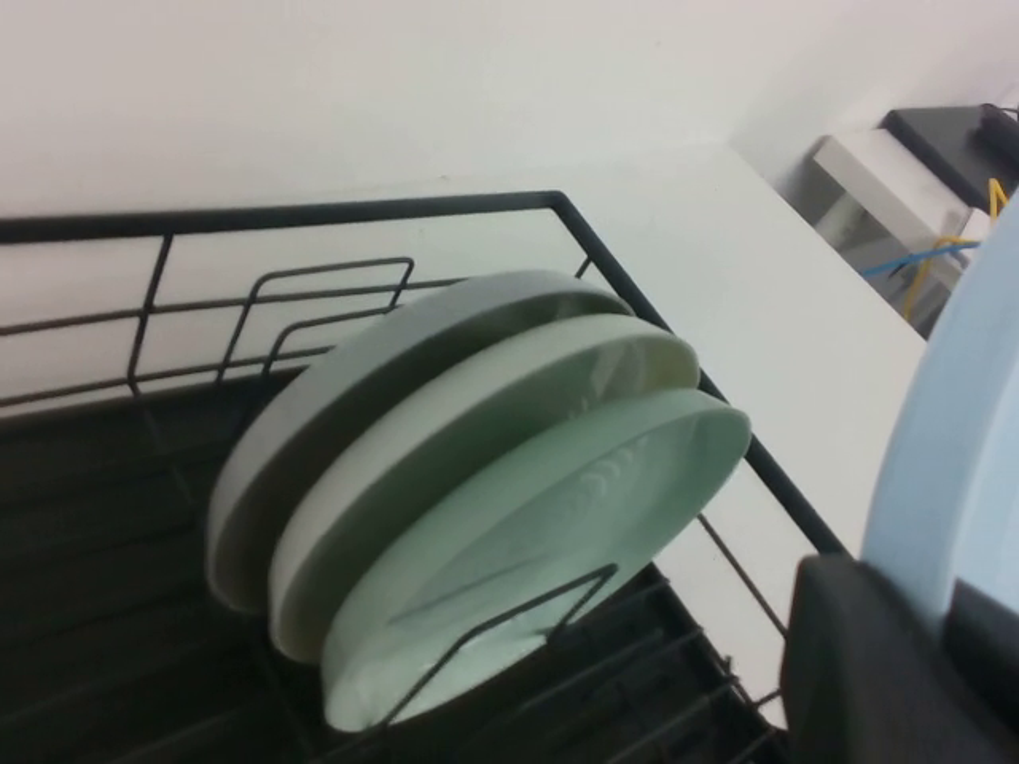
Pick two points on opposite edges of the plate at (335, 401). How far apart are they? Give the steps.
Actual size ≈ 14.9 cm
Edges: (207, 553), (552, 272)
Size in the image = sqrt((552 - 207)^2 + (553 - 272)^2) = 445 px
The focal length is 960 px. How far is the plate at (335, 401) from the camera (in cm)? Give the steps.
Distance = focal length * actual size / size in the image = 960 * 14.9 / 445 = 32.1 cm
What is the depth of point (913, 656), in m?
0.09
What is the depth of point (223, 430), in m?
0.46
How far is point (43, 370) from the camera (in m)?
0.45
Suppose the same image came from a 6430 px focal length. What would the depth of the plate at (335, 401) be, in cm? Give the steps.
Distance = focal length * actual size / size in the image = 6430 * 14.9 / 445 = 215.3 cm
